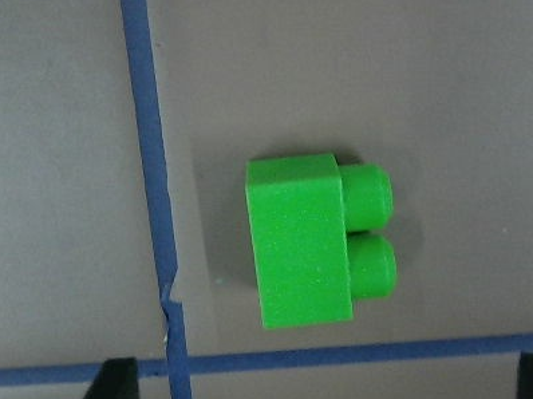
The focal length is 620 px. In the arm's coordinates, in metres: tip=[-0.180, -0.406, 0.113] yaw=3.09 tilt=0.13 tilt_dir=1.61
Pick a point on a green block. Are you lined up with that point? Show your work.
Green block: at (312, 206)
Where the gripper would land: (306, 239)
Offset right in the picture ~ 0.002 m
Offset up in the picture ~ 0.013 m
Picture right, in the arm's axes = (cos(yaw), sin(yaw)) = (cos(3.09), sin(3.09)) = (-0.999, 0.052)
Picture up, in the arm's axes = (-sin(yaw), cos(yaw)) = (-0.052, -0.999)
Move = offset right * picture right + offset up * picture up = 0.002 * (-0.999, 0.052) + 0.013 * (-0.052, -0.999) = (-0.003, -0.013) m
Goal = tip + move = (-0.180, -0.406) + (-0.003, -0.013) = (-0.183, -0.419) m
Length of the move = sqrt((-0.003)**2 + (-0.013)**2) = 0.013 m
Lined up (within 0.02 m)? 0.013 < 0.02, so yes
